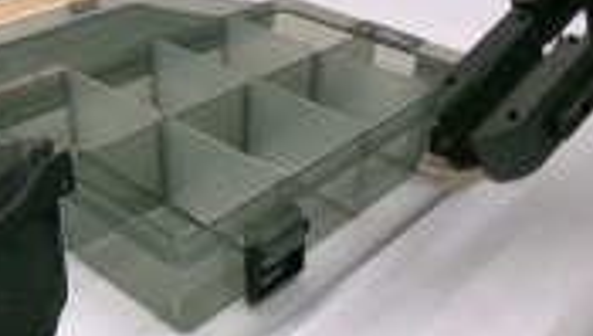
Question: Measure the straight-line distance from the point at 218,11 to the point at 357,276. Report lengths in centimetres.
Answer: Between the point at 218,11 and the point at 357,276, the distance is 28.5 cm.

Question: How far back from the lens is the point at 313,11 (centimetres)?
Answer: The camera sees the point at 313,11 at a depth of 41.3 cm.

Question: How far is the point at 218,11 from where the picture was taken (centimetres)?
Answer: The point at 218,11 sits 50.8 cm from the camera.

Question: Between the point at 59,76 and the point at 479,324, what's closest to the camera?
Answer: Comparing the point at 59,76 with the point at 479,324, the nearer to the camera is the point at 479,324.

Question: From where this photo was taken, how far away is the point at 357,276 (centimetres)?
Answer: The point at 357,276 appears at a camera distance of 27.6 cm.

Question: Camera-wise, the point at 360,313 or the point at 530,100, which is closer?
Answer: In this photo, of the point at 360,313 and the point at 530,100, the one closer to the camera is the point at 530,100.

